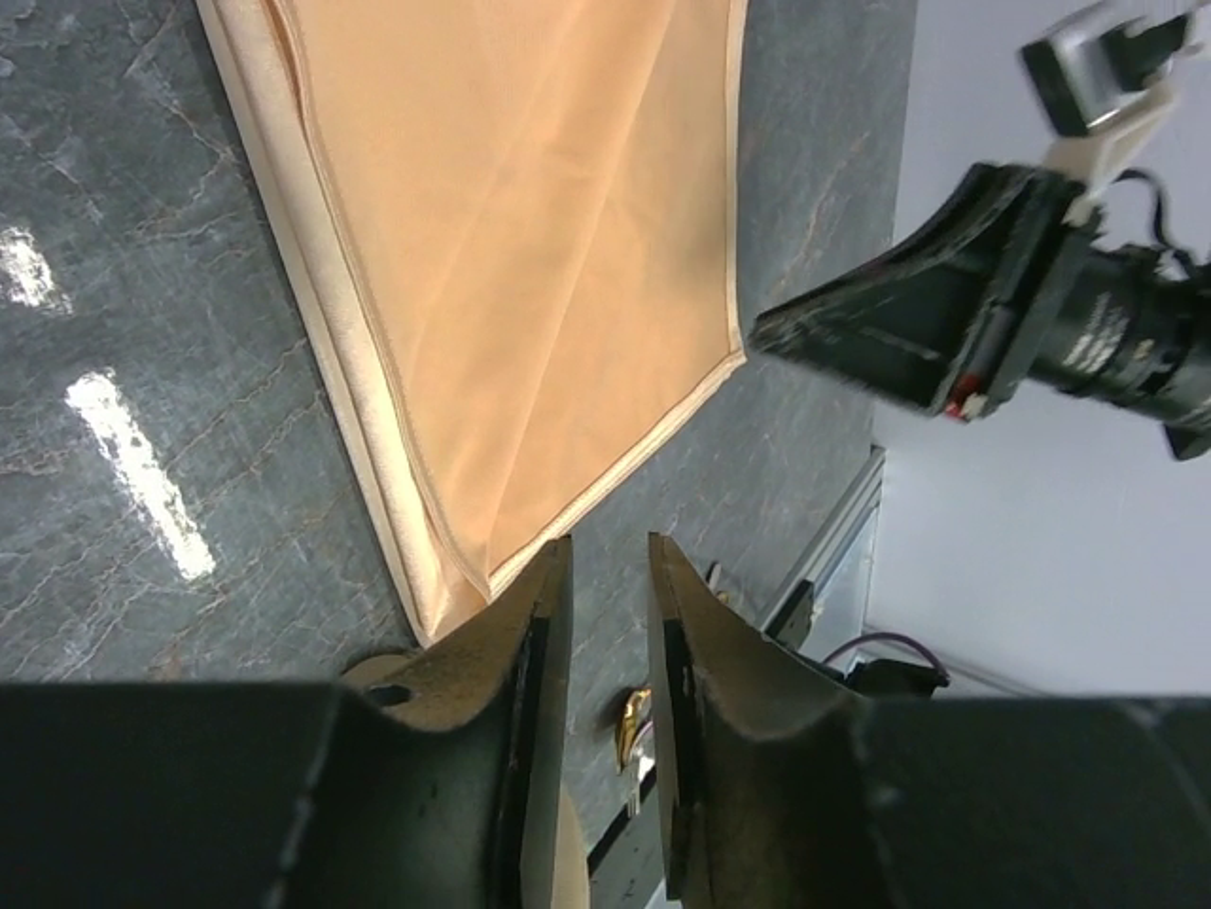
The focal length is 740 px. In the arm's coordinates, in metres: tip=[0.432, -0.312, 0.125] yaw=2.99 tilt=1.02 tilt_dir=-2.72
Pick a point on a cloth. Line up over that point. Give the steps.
Cloth: at (498, 178)
Going straight down, the gripper lands at: (287, 432)
Error right in the picture ≈ 0.087 m
Error up in the picture ≈ 0.066 m
Picture right, in the arm's axes = (cos(yaw), sin(yaw)) = (cos(2.99), sin(2.99)) = (-0.989, 0.151)
Picture up, in the arm's axes = (-sin(yaw), cos(yaw)) = (-0.151, -0.989)
Move = error right × picture right + error up × picture up = 0.087 × (-0.989, 0.151) + 0.066 × (-0.151, -0.989) = (-0.096, -0.052) m
Goal = tip + move = (0.432, -0.312) + (-0.096, -0.052) = (0.336, -0.364) m
Distance to move = √((-0.096)² + (-0.052)²) = 0.109 m
Lined up to begin with (within 0.02 m)? 0.109 ≥ 0.02, so no
